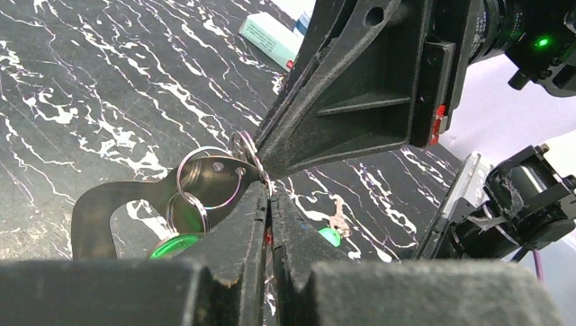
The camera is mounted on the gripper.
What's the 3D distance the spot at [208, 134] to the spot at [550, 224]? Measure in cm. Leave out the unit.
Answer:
36.0
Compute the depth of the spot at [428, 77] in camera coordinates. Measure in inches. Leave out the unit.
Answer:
6.9
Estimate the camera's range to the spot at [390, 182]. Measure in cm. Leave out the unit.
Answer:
52.5
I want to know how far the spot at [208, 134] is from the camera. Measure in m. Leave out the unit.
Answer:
0.410
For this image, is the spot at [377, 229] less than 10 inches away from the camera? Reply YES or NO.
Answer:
NO
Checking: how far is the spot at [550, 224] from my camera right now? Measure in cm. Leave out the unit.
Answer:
39.8
